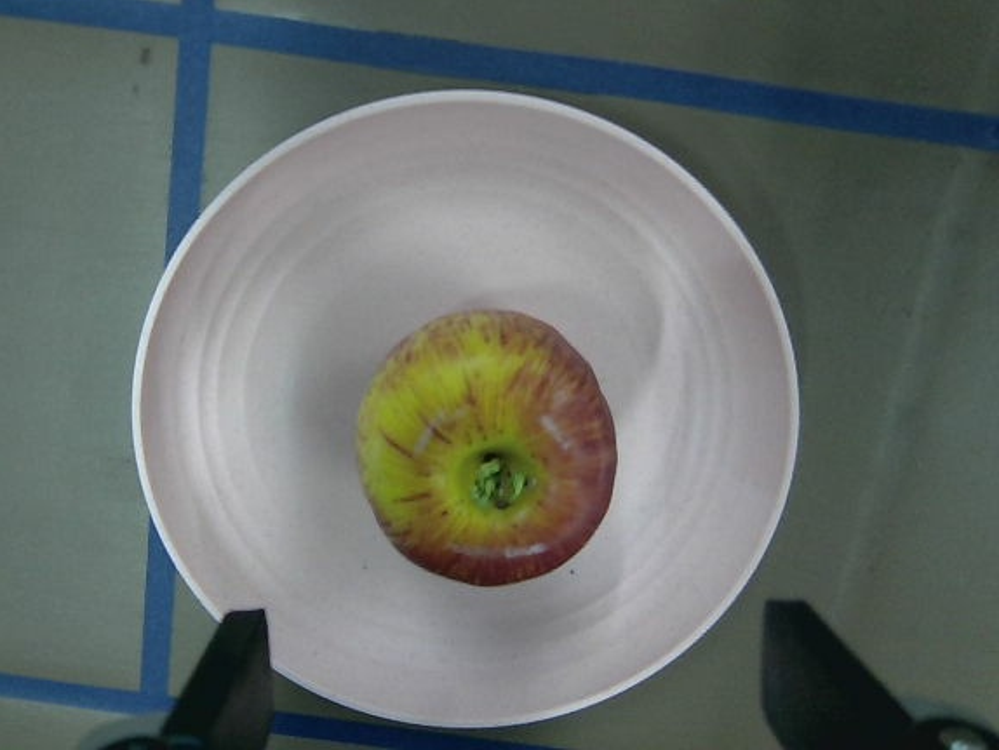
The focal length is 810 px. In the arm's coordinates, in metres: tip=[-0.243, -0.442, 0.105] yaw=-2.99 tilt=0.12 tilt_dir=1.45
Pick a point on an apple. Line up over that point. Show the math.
Apple: at (488, 448)
Spot straight below the gripper: (502, 539)
Gap right in the picture ≈ -0.003 m
Gap up in the picture ≈ 0.022 m
Picture right, in the arm's axes = (cos(yaw), sin(yaw)) = (cos(-2.99), sin(-2.99)) = (-0.989, -0.151)
Picture up, in the arm's axes = (-sin(yaw), cos(yaw)) = (0.151, -0.989)
Move = gap right × picture right + gap up × picture up = -0.003 × (-0.989, -0.151) + 0.022 × (0.151, -0.989) = (0.006, -0.021) m
Goal = tip + move = (-0.243, -0.442) + (0.006, -0.021) = (-0.237, -0.463) m
Distance to move = √(0.006² + (-0.021)²) = 0.022 m
Already lined up (within 0.02 m)? 0.022 ≥ 0.02, so no
